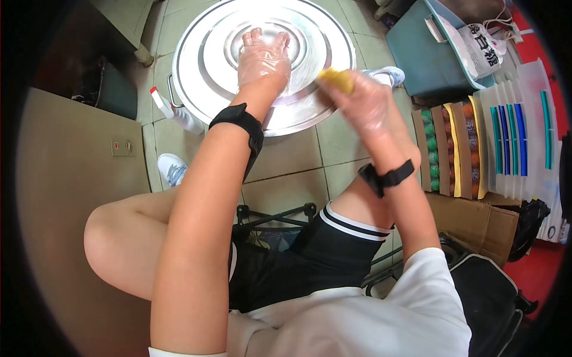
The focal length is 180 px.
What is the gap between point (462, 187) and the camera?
0.537 meters

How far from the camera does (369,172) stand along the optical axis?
1.053 ft

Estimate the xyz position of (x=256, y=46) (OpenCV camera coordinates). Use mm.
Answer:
(-59, -201, 227)

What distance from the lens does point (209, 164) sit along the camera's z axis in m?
0.149

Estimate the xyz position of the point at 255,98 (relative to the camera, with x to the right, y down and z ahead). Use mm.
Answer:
(-49, -98, 212)

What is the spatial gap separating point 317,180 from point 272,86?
463 mm

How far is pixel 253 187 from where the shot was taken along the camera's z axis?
617 mm

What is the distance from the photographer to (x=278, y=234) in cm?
44.1

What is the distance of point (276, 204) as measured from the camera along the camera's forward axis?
0.629 meters

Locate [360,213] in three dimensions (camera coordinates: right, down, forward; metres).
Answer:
(0.137, 0.077, 0.360)

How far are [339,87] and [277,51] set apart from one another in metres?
0.111

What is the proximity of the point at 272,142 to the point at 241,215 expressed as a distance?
27.1 cm

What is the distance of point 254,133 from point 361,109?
0.553 feet

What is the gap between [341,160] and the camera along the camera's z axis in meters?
0.673

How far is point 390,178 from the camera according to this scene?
27.5cm

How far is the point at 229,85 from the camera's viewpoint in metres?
0.258
